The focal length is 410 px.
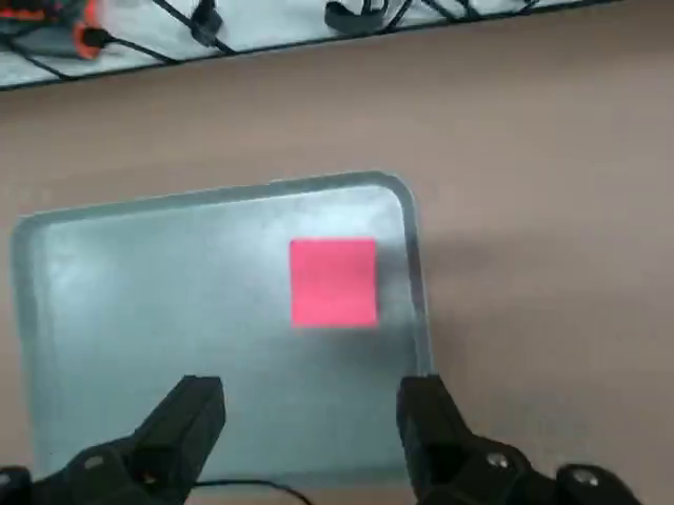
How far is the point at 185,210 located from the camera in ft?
1.142

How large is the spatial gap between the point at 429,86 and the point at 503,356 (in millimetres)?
226

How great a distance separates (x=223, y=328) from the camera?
34.8cm

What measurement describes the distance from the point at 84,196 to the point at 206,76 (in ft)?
0.494

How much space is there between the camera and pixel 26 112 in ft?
1.177

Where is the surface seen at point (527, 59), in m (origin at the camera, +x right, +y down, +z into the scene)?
(0.147, -0.156, 0.319)

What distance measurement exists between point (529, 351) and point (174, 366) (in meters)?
0.299

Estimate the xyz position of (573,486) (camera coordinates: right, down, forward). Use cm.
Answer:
(4.8, 4.7, 8.3)

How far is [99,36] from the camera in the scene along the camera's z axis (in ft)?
1.123

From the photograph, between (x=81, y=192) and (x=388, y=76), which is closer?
(x=388, y=76)

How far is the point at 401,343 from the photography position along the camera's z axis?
0.336 meters

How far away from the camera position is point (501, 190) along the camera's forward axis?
32.4 centimetres

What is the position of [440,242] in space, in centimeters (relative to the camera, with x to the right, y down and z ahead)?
(8.1, -1.2, 33.0)

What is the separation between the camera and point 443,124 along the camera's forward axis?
32.6 centimetres

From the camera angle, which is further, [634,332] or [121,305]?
[121,305]

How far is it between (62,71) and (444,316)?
1.287ft

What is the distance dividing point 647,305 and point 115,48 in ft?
1.604

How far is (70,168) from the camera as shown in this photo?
35.6cm

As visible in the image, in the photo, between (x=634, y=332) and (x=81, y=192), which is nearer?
(x=634, y=332)

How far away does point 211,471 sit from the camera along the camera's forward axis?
354 millimetres

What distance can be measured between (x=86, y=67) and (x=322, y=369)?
33.3cm
